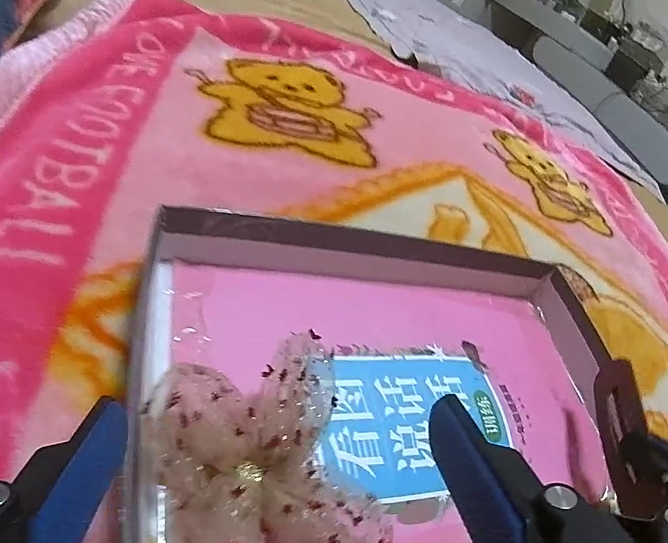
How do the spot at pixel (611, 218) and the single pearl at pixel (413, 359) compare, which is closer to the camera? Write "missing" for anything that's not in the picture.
missing
Do you have the shallow grey-walled box in sight? Reply YES or NO.
YES
